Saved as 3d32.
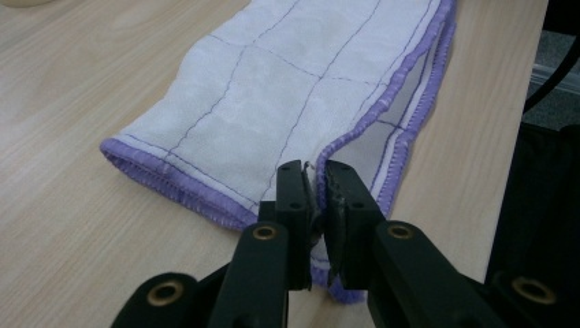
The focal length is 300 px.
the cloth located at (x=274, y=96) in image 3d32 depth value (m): 0.134
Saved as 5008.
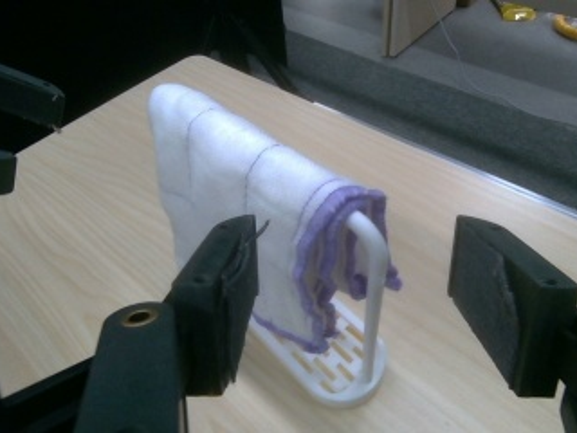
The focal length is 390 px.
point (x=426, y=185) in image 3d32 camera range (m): 0.134
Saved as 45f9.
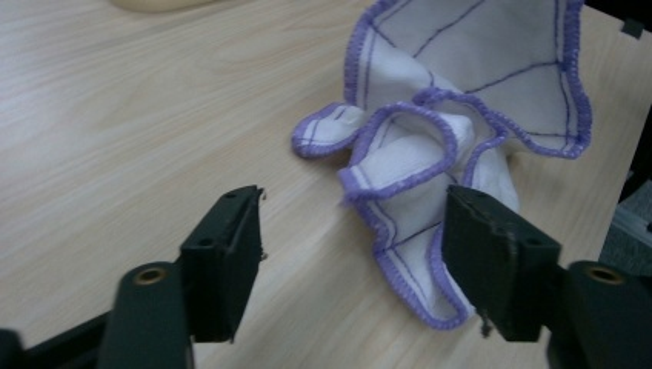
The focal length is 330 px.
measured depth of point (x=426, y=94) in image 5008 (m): 1.489
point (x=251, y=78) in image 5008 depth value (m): 0.573
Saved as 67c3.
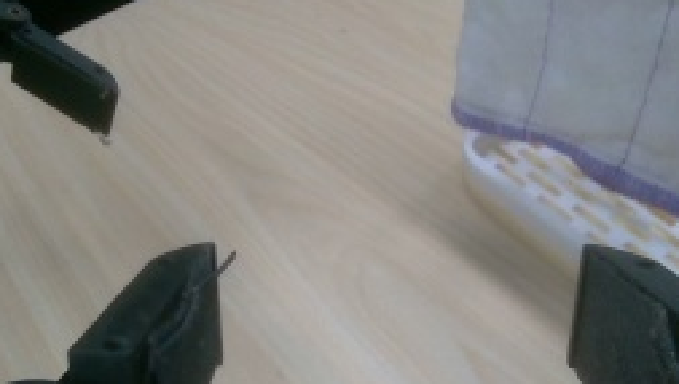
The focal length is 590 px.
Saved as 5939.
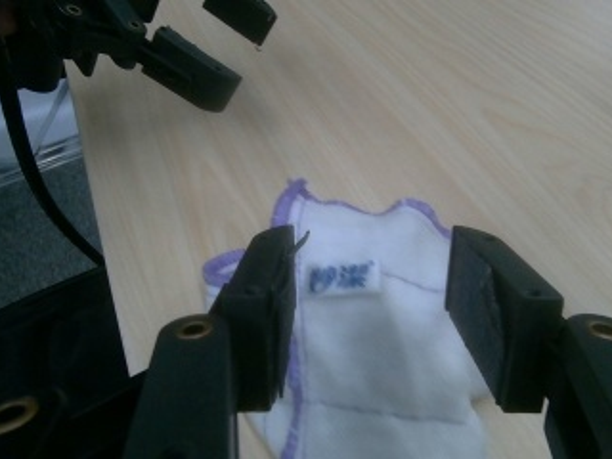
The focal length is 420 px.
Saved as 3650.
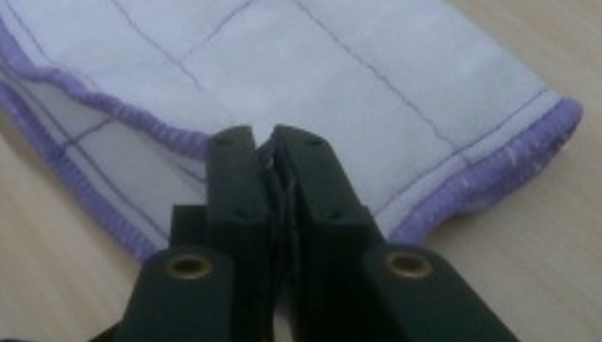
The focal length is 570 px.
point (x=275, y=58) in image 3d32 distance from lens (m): 0.155
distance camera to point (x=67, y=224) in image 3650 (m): 0.157
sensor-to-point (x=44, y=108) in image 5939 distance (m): 1.175
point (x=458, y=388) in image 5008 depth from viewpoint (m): 0.279
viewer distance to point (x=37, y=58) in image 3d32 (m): 0.194
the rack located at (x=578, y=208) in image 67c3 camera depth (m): 0.292
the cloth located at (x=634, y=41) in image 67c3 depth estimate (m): 0.199
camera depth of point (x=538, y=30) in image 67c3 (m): 0.225
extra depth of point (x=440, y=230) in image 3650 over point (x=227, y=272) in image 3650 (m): 0.095
